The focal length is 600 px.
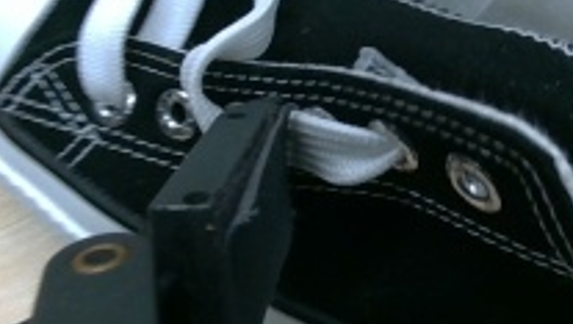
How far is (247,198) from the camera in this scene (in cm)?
7.9

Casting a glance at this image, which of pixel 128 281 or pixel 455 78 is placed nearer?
pixel 128 281

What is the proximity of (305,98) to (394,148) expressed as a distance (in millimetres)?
16

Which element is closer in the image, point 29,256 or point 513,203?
point 513,203

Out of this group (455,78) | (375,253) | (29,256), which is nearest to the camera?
(455,78)

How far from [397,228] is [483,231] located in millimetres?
19

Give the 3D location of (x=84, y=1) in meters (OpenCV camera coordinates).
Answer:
(-0.039, -0.032, 0.126)

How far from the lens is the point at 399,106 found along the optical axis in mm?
87

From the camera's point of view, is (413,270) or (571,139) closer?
(571,139)

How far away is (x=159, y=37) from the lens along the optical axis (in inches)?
4.55

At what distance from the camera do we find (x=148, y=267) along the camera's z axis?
69 millimetres

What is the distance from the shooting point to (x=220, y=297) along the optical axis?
73 millimetres

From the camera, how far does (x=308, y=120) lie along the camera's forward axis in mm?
96

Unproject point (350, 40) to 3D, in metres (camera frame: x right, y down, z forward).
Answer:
(0.011, -0.020, 0.098)

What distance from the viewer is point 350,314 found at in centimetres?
10.8

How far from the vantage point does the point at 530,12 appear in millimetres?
90

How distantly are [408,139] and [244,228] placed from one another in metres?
0.03

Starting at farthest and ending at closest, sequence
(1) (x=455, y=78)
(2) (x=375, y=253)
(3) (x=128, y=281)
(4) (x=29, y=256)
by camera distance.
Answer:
(4) (x=29, y=256), (2) (x=375, y=253), (1) (x=455, y=78), (3) (x=128, y=281)

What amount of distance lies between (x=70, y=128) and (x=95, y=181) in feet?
0.04

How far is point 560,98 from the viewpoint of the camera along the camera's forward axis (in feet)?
0.26

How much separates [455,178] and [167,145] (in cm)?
5.5

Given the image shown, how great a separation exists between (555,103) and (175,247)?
0.175 ft

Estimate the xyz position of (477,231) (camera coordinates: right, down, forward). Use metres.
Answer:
(0.030, 0.011, 0.092)
